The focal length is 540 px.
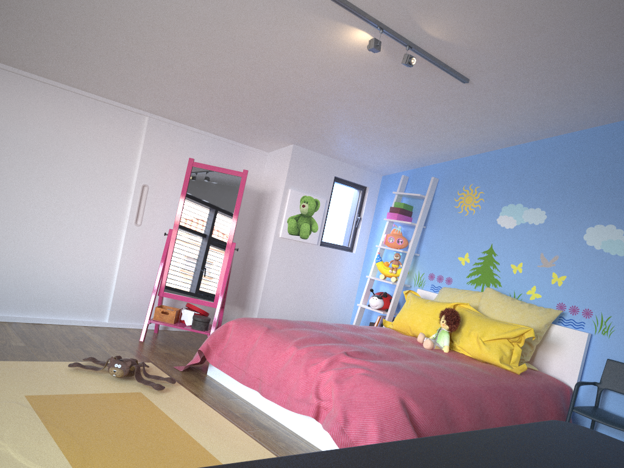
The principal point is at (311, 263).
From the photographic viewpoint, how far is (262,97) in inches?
153

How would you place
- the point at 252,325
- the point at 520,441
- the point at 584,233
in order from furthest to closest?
the point at 584,233 > the point at 252,325 > the point at 520,441

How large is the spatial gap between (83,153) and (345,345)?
248cm

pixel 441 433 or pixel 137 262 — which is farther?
pixel 137 262

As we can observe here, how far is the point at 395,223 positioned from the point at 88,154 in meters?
2.84

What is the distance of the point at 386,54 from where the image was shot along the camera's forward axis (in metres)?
3.20

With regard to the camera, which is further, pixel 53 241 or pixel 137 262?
pixel 137 262

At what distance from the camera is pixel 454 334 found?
3.98 meters

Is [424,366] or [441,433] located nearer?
[441,433]

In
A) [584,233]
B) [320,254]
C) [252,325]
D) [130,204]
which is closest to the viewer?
[252,325]

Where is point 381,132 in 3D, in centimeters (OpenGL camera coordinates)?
(57, 107, -442)

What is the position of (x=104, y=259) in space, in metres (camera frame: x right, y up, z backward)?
(-1.66, 0.04, -4.31)

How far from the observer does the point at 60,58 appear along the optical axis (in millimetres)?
3486

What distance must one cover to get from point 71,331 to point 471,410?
9.51 feet

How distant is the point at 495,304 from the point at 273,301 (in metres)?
1.96

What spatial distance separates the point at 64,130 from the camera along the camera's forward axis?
156 inches

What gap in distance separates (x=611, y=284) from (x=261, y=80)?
283 cm

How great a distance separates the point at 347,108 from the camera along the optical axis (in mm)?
3998

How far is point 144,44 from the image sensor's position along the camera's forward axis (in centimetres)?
326

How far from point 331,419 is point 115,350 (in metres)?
1.93

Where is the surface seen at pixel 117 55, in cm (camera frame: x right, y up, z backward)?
(-122, 132, -340)

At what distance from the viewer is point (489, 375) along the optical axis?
3.34 m

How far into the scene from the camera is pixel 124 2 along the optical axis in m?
2.84
